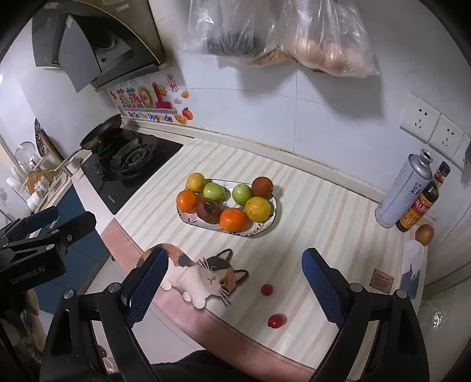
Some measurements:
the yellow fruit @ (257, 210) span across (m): 0.062
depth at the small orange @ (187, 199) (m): 0.473
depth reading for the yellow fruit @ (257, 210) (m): 0.415
